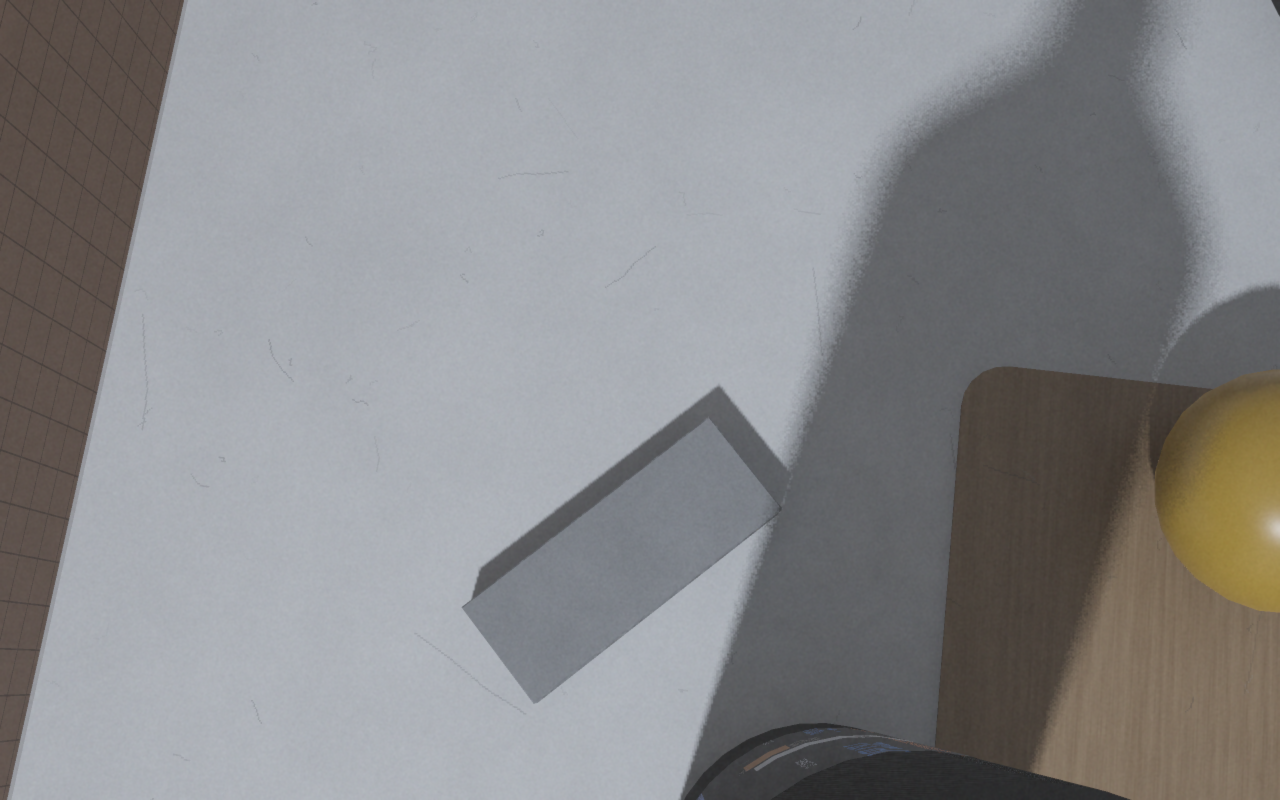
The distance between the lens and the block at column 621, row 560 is 411 mm.
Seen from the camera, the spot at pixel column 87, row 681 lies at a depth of 422 mm.
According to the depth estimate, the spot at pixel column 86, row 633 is 424 mm from the camera.
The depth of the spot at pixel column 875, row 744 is 292 mm.
